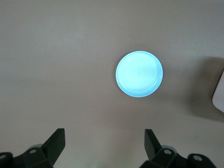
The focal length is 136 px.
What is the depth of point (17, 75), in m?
0.583
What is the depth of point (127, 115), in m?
0.598
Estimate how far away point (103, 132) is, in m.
0.623
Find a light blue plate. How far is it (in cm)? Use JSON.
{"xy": [139, 74], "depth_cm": 55.1}
